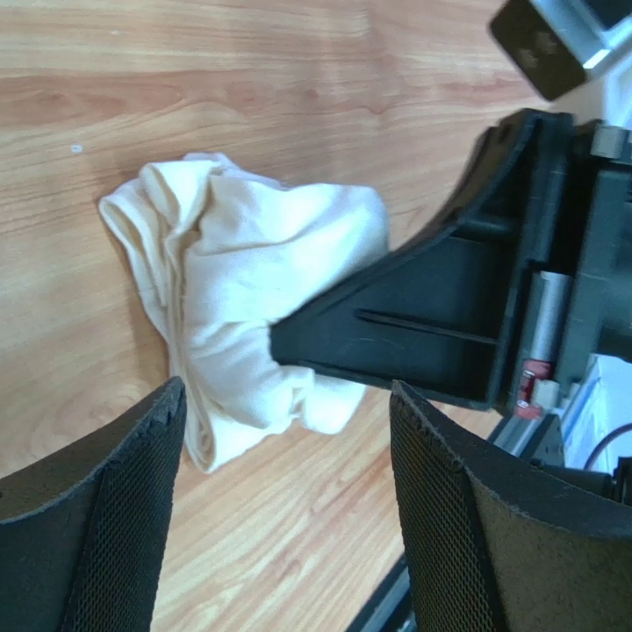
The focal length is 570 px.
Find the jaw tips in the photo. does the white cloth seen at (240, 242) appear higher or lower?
higher

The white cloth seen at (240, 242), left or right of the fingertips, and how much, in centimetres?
1.6 centimetres to the left

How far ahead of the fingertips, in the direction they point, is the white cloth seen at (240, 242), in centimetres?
about 6.0 centimetres

